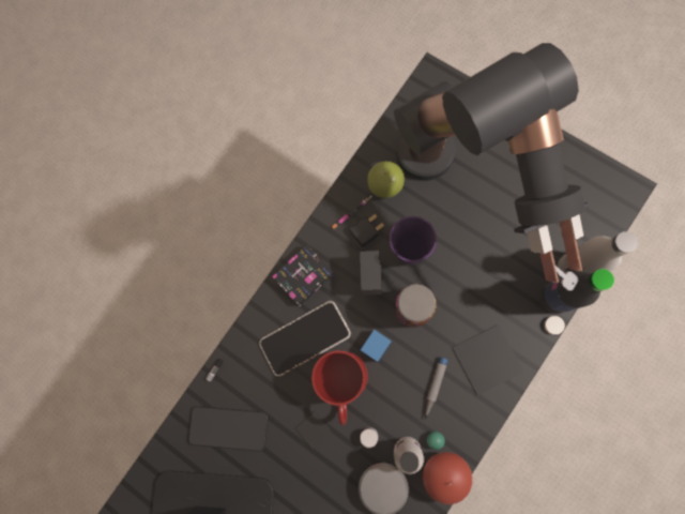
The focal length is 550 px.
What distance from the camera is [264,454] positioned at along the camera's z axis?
0.99 metres

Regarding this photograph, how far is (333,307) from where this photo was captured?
102.5cm

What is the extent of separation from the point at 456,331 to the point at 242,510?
1.638 feet

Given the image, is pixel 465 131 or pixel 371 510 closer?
pixel 465 131

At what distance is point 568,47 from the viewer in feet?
6.74

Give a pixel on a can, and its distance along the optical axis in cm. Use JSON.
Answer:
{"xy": [383, 487], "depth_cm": 93.3}

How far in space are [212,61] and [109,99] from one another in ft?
1.44

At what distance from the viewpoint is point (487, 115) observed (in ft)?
2.01

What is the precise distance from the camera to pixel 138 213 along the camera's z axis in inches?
82.18

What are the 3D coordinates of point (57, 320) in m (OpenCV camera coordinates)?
(-1.064, 0.238, 2.038)

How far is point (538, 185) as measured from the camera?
0.70 metres

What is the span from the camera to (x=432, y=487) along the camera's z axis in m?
0.90

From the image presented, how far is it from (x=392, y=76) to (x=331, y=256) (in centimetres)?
127.1

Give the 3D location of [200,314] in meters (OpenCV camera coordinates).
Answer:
(-0.517, 0.209, 1.993)

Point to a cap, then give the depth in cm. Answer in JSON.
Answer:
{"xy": [553, 324], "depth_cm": 97.9}

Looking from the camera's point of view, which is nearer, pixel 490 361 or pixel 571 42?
pixel 490 361

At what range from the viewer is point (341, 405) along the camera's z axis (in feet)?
3.00

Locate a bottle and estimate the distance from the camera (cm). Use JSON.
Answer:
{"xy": [579, 295], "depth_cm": 83.5}

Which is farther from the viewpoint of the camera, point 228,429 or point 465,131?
point 228,429

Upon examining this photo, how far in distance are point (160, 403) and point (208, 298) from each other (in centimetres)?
40.6

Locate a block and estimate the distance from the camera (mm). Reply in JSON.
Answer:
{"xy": [376, 345], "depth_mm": 981}
